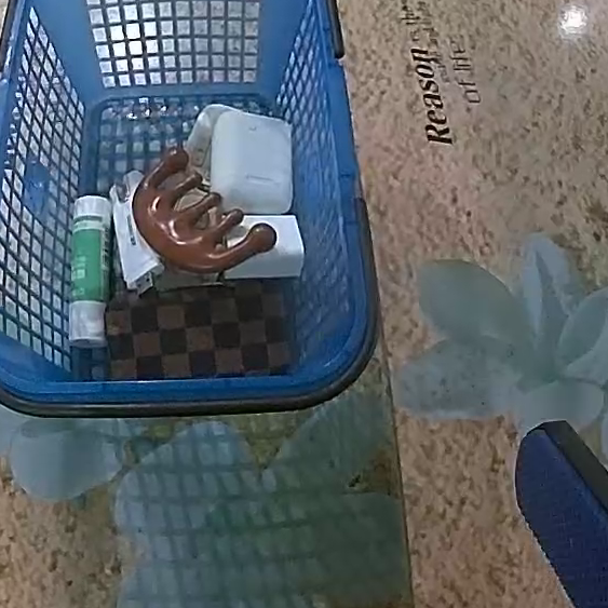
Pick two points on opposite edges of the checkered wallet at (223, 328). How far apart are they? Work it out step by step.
Actual span: about 10.4 cm
Edges: (107, 334), (290, 326)
Span in the image = sqrt((290 - 107)^2 + (334 - 326)^2) = 183 px
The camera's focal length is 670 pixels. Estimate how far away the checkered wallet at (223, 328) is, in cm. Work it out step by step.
Distance from the camera = focal length * actual span / span in the image = 670 * 10.4 / 183 = 38.1 cm
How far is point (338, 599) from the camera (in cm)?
34.1
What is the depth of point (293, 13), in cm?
38.4
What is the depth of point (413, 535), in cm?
35.6
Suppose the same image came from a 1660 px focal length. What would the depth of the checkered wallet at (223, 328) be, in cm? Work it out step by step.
Distance from the camera = focal length * actual span / span in the image = 1660 * 10.4 / 183 = 94.3 cm
